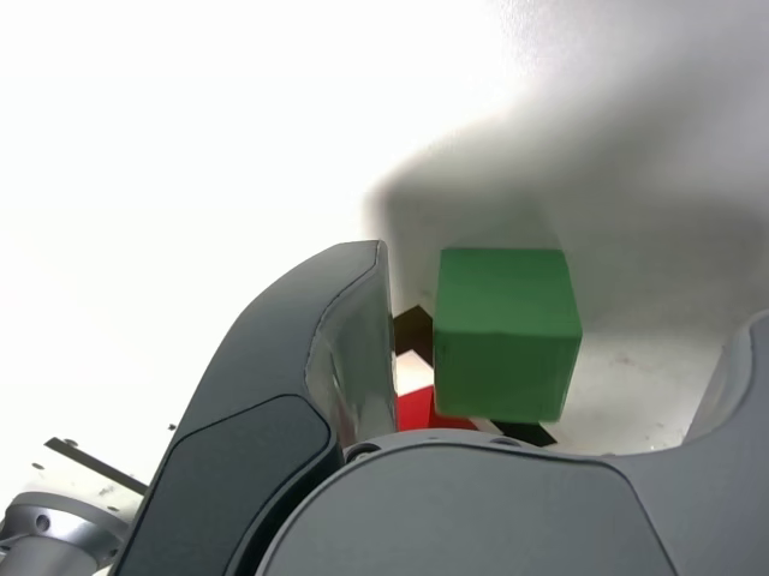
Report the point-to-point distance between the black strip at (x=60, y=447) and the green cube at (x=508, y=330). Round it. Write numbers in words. Thirty-two centimetres.
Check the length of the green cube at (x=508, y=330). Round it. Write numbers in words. Five centimetres.
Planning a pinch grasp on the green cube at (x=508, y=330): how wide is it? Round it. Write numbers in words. Four centimetres.
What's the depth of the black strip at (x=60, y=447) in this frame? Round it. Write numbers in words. Thirty-one centimetres.
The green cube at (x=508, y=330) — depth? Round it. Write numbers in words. Thirteen centimetres.
